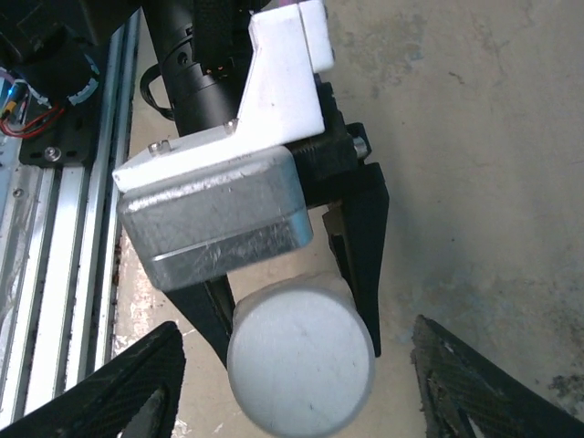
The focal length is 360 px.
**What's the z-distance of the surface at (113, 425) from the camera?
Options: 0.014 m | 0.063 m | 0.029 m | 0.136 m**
0.063 m

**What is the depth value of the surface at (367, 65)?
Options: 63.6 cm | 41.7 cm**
41.7 cm

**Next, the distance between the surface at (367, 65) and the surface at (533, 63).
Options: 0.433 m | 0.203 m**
0.203 m

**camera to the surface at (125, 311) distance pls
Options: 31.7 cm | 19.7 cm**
31.7 cm

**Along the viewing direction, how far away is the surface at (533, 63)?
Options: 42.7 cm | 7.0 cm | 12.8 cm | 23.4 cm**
42.7 cm

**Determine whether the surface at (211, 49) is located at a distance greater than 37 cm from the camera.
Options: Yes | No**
No

